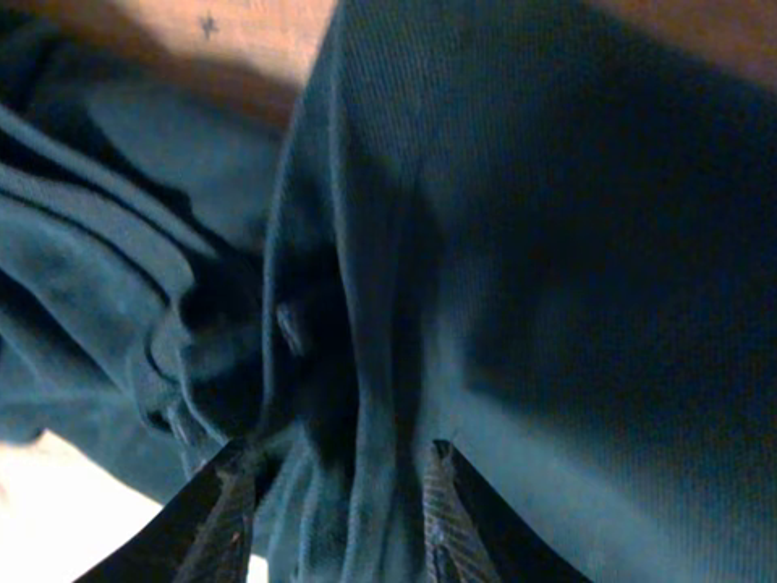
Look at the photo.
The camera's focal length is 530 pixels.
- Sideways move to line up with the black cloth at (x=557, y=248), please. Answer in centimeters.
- 5.1 cm right
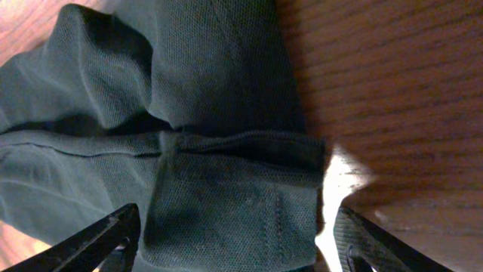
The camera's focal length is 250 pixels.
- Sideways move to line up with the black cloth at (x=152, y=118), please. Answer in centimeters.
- 4.1 cm left
